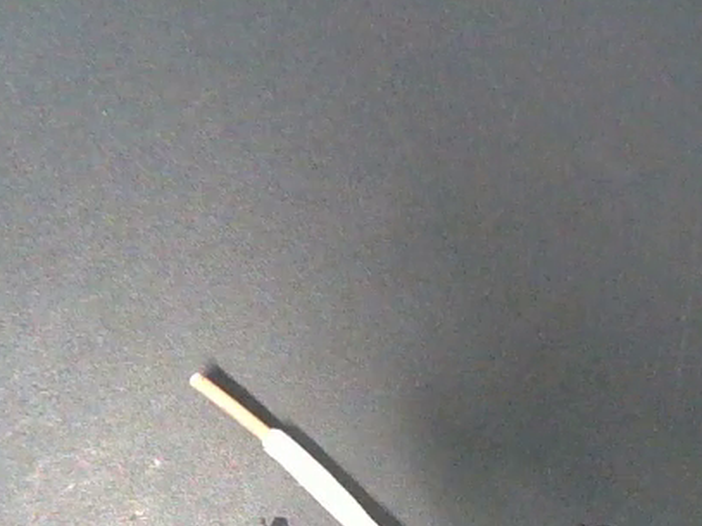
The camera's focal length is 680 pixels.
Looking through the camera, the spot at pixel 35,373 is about 14.1 centimetres away.
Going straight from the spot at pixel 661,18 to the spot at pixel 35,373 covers 14.6 centimetres.
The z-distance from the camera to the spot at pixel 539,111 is 13.6 centimetres.
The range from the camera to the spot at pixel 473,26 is 13.8 centimetres.
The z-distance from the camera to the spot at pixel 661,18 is 13.5 centimetres.
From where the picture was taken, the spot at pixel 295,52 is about 14.1 centimetres away.
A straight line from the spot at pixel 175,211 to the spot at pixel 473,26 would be 7.0 centimetres long.
